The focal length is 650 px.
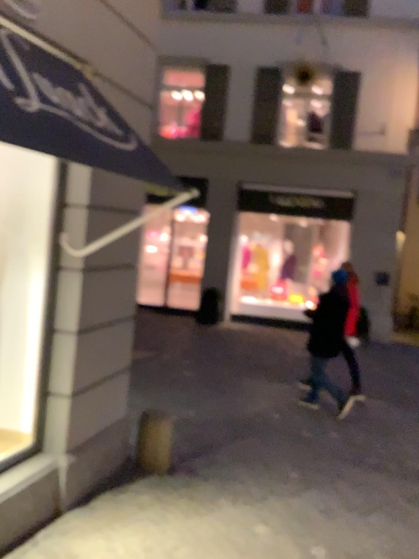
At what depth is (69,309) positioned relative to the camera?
4142 millimetres

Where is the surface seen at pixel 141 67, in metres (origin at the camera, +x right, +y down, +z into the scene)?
(-0.46, -1.45, 4.44)

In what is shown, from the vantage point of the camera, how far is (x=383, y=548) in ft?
13.5

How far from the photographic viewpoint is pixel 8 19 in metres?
3.08

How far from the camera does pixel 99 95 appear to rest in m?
3.80

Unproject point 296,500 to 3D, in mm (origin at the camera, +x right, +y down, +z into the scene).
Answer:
(625, 1589, 4724)

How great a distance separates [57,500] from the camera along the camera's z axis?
415 centimetres

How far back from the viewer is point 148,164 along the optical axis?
3146mm

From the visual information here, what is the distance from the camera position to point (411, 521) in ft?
14.8

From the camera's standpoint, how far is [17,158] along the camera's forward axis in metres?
4.19

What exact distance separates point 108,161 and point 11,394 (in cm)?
216

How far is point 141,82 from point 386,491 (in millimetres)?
3497

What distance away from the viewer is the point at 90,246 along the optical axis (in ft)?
14.1

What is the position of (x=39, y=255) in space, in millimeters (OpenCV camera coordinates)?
(-1093, -157, 4222)

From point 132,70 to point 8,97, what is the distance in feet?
6.86
